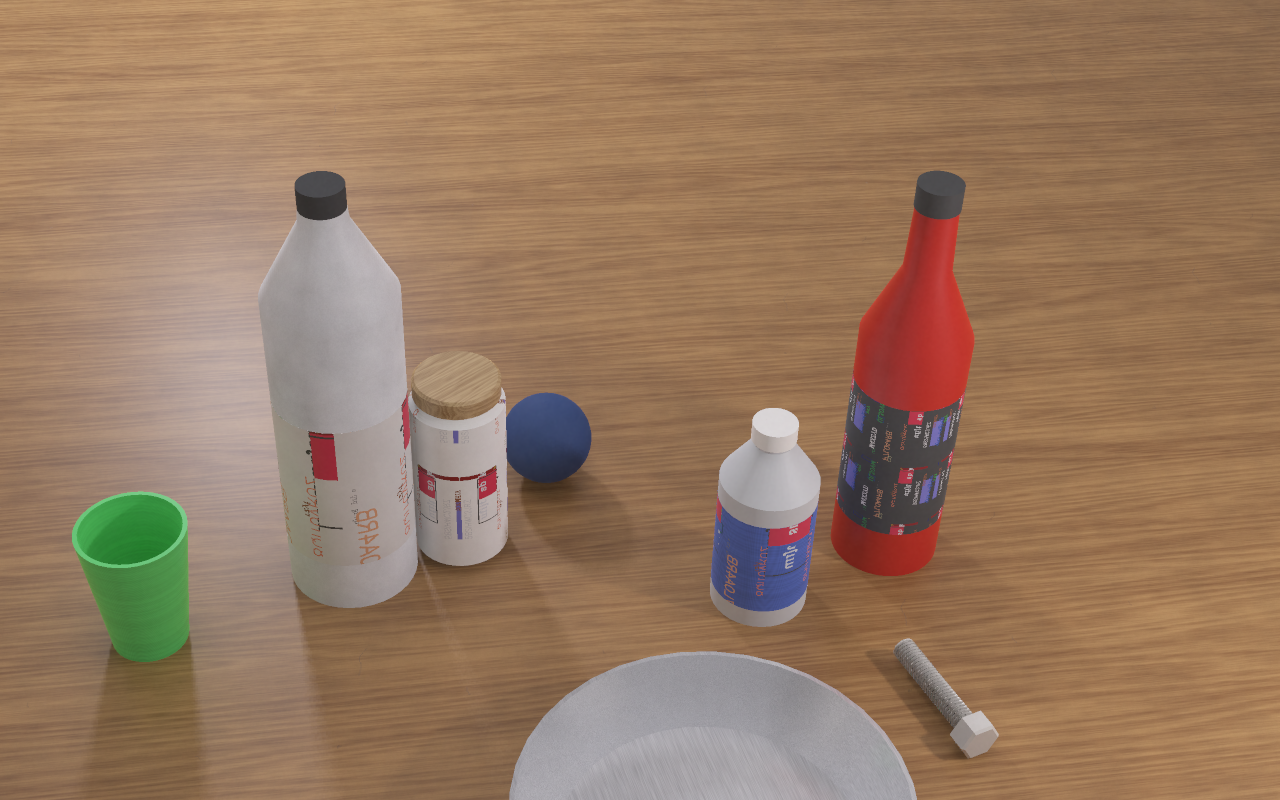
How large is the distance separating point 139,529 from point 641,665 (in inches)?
13.53

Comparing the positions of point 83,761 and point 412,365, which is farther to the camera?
point 412,365

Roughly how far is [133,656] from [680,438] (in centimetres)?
43.9

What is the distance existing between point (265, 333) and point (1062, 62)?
108.5cm

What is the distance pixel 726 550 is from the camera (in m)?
1.173

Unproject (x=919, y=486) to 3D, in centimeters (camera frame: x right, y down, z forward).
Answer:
(19.0, 5.9, 119.2)

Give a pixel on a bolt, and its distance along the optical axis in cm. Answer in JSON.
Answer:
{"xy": [955, 711], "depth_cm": 112.3}

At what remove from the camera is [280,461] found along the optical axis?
1.148m

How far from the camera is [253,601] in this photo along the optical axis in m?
1.203

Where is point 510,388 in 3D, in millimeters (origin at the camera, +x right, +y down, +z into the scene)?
(-103, -9, 1396)

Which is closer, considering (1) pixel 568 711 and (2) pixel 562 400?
(1) pixel 568 711

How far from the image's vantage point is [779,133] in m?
1.727

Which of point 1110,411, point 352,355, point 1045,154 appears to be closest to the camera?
point 352,355

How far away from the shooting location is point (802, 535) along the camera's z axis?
115.8 cm

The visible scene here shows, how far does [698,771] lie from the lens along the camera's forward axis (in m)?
1.095

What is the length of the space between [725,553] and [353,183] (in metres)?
0.634

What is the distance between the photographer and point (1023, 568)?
1.254 metres

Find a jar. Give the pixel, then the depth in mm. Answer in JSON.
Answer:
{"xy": [459, 457], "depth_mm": 1166}

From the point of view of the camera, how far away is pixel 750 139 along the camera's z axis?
1.716 metres
